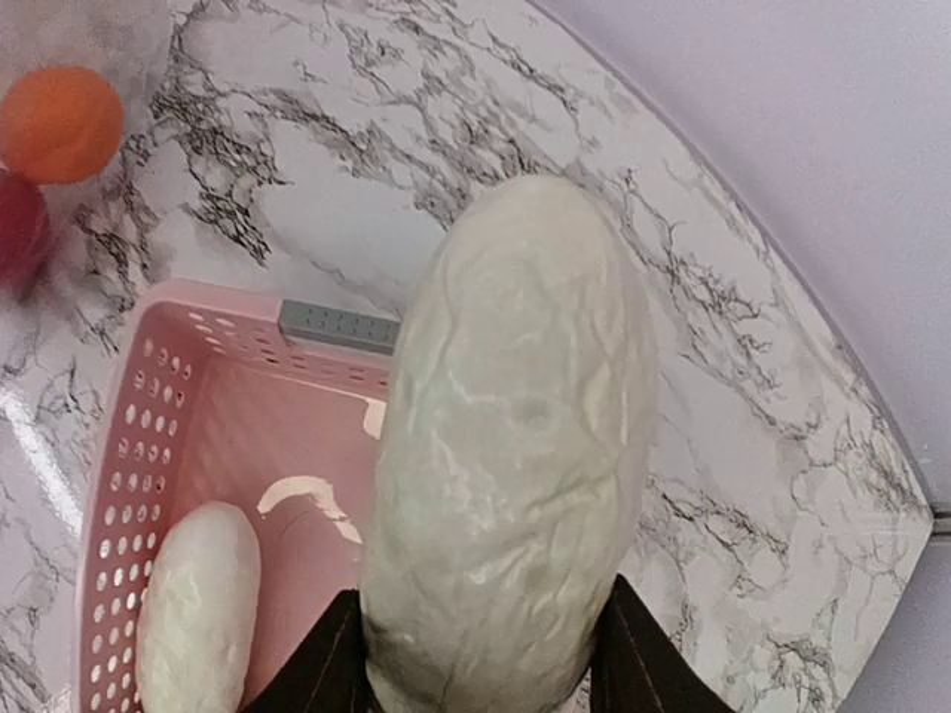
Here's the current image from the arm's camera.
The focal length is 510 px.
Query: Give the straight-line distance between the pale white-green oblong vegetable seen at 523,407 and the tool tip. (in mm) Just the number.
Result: 47
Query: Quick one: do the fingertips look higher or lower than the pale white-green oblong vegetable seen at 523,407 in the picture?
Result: lower
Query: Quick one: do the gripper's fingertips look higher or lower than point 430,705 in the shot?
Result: higher
